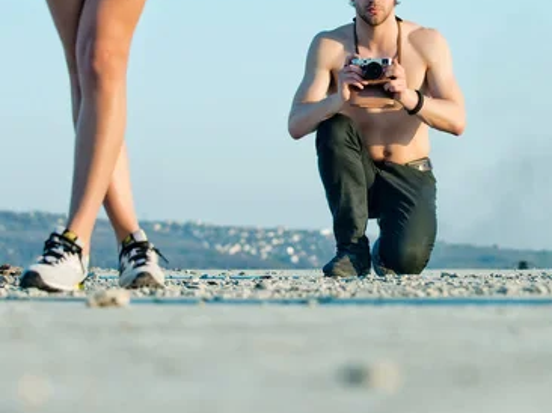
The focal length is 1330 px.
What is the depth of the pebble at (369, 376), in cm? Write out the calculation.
Opposite edges: (338, 376), (401, 376)
True size ≈ 10.4 cm
Apparent size = 401 − 338 = 63 px
Distance = focal length × true size ÷ apparent size = 1330 × 10.4 ÷ 63 = 219.6 cm
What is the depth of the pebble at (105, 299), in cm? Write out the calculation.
Opposite edges: (87, 299), (130, 297)
True size ≈ 12.9 cm
Apparent size = √((130 − 87)² + (299 − 297)²) = 43 px
Distance = focal length × true size ÷ apparent size = 1330 × 12.9 ÷ 43 = 399.0 cm
